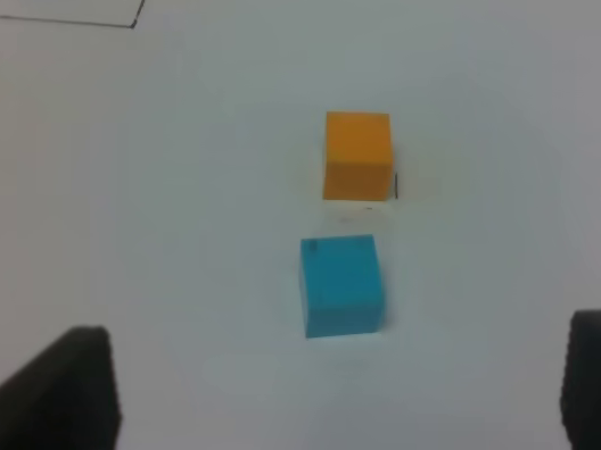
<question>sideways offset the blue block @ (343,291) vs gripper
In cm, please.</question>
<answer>right 1.5 centimeters</answer>
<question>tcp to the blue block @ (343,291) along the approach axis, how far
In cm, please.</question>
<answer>20.8 centimeters</answer>
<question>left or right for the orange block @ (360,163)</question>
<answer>right</answer>
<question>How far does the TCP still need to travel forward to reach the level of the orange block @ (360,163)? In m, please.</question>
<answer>0.281 meters</answer>
